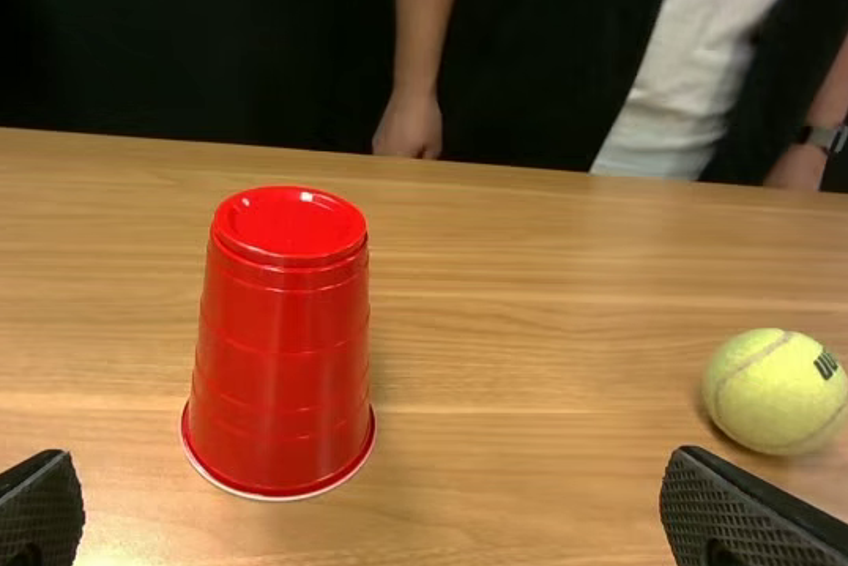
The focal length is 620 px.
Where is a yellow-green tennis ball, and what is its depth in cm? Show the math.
Pixel: (777, 390)
Endpoints: (735, 441), (815, 340)
Apparent size = √((815 - 735)² + (441 - 340)²) = 129 px
Actual size ≈ 6.4 cm
Distance = focal length · actual size / apparent size = 620 · 6.4 / 129 = 30.8 cm
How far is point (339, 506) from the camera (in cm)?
26.9
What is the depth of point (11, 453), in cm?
27.1
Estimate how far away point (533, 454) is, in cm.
30.7
